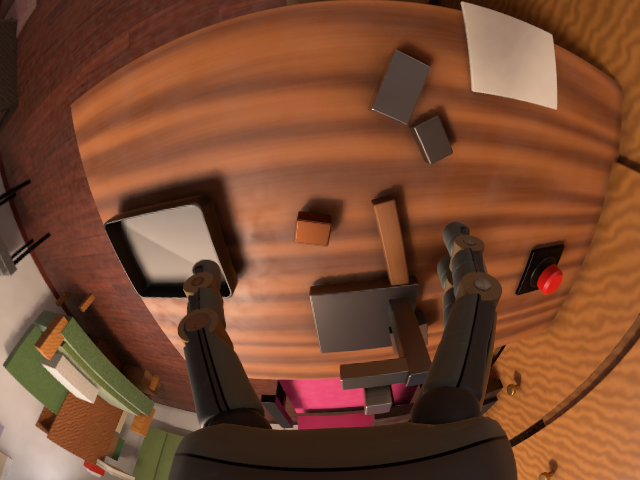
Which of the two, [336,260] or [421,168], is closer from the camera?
[421,168]

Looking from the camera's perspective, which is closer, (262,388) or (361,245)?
(361,245)

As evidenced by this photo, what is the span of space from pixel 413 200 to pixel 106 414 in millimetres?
3288

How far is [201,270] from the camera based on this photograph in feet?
0.364

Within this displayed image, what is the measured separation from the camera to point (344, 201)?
24.0 cm

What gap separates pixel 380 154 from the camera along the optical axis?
8.50 inches

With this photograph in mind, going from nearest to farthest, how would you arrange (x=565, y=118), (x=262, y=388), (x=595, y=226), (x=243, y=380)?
(x=243, y=380)
(x=565, y=118)
(x=595, y=226)
(x=262, y=388)

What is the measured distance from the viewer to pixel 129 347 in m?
1.766

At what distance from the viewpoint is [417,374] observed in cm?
18.7

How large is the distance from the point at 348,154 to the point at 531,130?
223 mm

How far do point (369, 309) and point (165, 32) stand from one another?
126.1cm

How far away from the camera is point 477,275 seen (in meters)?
0.069

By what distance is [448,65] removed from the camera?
16.7cm

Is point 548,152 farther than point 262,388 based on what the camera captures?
No

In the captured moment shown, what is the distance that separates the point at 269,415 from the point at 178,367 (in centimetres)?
120.7

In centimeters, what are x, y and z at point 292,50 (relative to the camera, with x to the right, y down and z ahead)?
(-2.4, -16.5, 16.9)

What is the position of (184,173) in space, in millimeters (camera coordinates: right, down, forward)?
(-142, -70, 224)

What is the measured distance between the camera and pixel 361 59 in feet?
0.565

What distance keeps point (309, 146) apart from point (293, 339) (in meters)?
0.273

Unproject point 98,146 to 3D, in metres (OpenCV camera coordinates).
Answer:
(-0.274, -0.115, 0.200)

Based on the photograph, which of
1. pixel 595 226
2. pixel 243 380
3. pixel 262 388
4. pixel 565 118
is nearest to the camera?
pixel 243 380

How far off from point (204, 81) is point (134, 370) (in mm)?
3101

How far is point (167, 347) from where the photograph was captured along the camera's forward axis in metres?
1.667
